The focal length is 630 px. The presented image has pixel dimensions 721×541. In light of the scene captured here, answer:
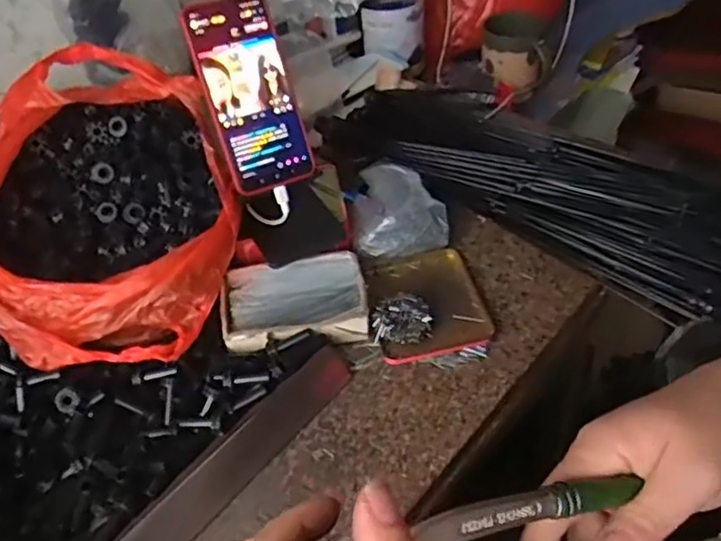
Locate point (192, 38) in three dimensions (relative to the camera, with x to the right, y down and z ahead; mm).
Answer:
(-142, -196, 531)

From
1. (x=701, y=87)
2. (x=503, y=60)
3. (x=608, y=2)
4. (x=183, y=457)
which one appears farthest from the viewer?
(x=701, y=87)

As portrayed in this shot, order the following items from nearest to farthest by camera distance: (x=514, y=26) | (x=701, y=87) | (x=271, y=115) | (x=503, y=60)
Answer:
(x=271, y=115)
(x=503, y=60)
(x=514, y=26)
(x=701, y=87)

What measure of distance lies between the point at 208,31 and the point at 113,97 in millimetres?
106

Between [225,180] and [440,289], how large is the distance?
0.731 feet

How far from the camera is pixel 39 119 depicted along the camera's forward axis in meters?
0.54

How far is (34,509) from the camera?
1.532ft

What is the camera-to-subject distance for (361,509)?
0.692 ft

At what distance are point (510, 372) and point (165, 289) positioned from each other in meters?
0.29

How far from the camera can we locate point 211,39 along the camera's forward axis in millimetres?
538

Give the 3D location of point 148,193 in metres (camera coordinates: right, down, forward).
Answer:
(-0.195, -0.071, 0.579)

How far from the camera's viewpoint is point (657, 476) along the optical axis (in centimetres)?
26.1

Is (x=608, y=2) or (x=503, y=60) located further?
(x=608, y=2)

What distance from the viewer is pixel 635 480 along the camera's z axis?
0.883ft

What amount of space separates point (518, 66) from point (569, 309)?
0.45 m

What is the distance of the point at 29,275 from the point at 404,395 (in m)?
0.33

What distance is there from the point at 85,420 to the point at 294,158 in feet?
0.93

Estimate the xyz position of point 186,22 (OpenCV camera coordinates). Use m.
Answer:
(-0.146, -0.207, 0.527)

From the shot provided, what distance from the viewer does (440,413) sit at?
0.51 m

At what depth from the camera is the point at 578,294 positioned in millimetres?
584

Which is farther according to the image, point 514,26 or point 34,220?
point 514,26

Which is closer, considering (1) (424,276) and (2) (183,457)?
(2) (183,457)

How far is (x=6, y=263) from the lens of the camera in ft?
1.75
